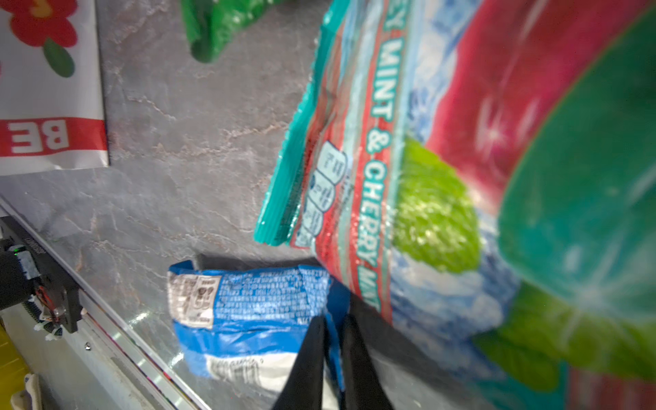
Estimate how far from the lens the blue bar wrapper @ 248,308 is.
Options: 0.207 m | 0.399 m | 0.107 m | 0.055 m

0.107 m

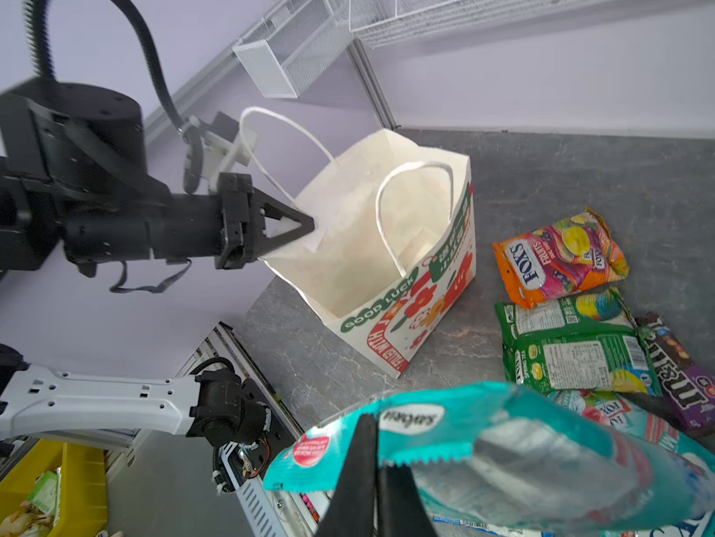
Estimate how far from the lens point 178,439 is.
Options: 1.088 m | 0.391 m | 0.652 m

0.652 m

